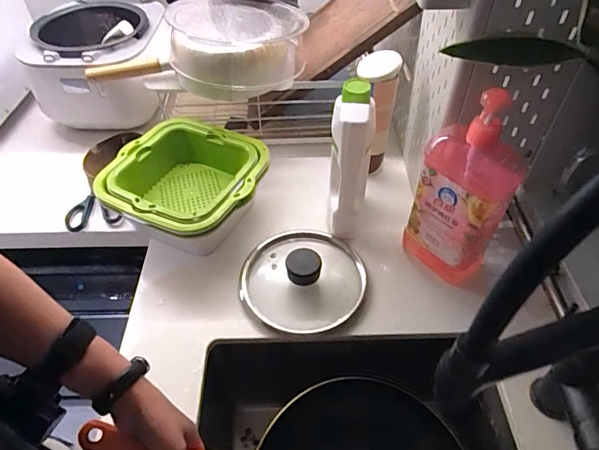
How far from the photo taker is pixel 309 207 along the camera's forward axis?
0.808 m

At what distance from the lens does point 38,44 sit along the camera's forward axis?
829 millimetres

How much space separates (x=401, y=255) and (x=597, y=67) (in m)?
0.359

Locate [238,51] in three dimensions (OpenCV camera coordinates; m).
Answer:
(-0.095, -0.269, 0.671)

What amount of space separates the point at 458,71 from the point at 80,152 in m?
0.740

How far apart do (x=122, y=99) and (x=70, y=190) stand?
0.235 m

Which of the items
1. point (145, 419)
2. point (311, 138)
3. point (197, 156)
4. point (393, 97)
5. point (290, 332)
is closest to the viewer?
point (145, 419)

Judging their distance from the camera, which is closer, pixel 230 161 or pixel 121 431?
pixel 121 431

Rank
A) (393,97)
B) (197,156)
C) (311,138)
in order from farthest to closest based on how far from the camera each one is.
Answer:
(311,138) → (197,156) → (393,97)

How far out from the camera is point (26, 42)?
838 millimetres

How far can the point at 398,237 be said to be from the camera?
713mm

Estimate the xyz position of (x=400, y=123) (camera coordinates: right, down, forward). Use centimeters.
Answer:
(20.4, -20.4, 87.0)

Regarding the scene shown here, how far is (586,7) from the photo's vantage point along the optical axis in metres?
0.447

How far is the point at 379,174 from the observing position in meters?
0.844

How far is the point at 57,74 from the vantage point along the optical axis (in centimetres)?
81.9

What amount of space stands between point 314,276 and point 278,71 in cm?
35.8

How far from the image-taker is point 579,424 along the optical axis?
448 millimetres

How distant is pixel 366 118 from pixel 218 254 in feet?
1.044

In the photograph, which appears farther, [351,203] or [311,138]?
[311,138]

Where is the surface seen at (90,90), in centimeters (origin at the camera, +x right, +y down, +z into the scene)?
(-39.7, -25.6, 82.3)

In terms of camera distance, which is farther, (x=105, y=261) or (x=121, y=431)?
(x=105, y=261)

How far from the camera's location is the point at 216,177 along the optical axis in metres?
0.773

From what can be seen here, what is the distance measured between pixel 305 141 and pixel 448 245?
408 mm
